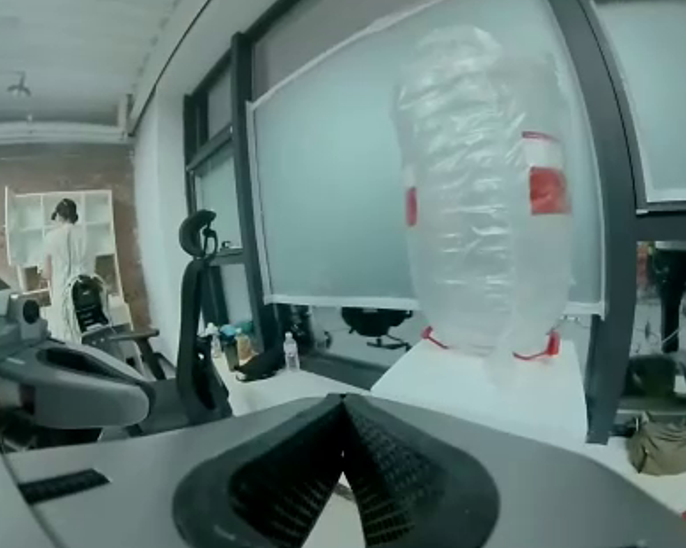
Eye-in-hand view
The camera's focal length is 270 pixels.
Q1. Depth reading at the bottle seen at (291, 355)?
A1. 147.1 centimetres

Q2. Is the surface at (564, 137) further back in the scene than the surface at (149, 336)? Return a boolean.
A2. false

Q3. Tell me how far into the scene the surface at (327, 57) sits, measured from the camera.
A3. 109.6 centimetres

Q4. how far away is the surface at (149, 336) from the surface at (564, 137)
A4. 159.2 centimetres

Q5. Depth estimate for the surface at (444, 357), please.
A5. 42.3 centimetres

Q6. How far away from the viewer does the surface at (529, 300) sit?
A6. 28.2 centimetres

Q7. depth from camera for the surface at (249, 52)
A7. 146.8 centimetres

